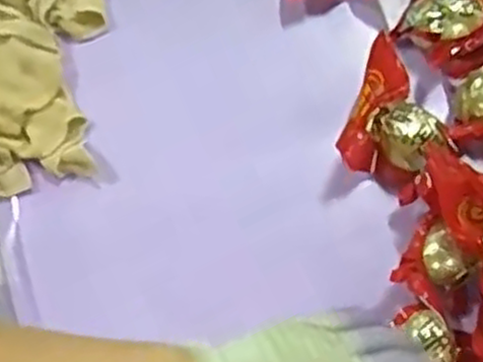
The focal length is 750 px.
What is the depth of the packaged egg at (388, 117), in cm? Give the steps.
Opposite edges: (381, 32), (409, 203)
Physical span ≈ 12.6 cm
Span in the image = √((409 − 381)² + (203 − 32)²) = 173 px
Depth = focal length × physical span / span in the image = 750 × 12.6 / 173 = 54.6 cm
